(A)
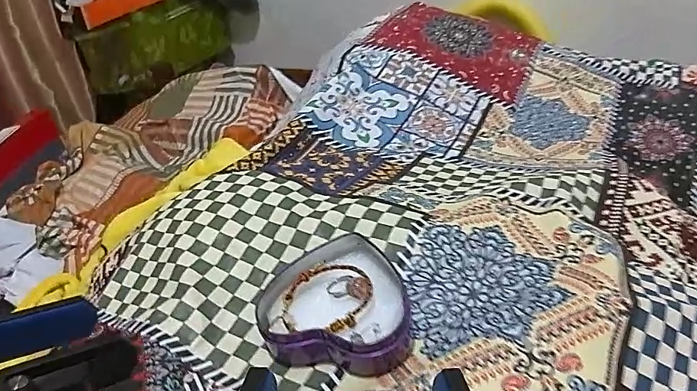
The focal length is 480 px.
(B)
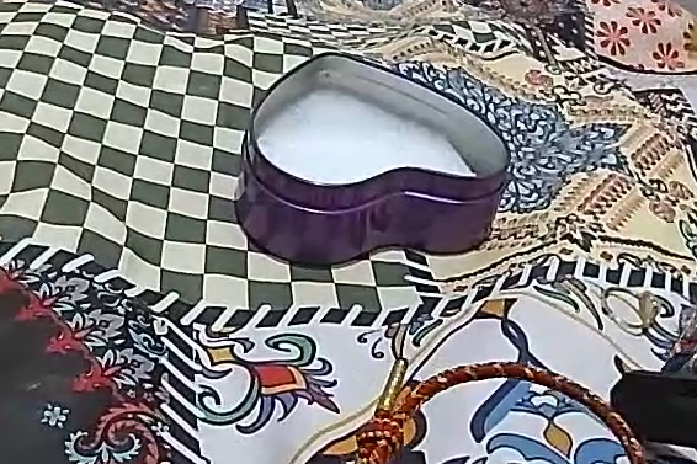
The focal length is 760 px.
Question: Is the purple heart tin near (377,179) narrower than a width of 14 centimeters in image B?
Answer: Yes

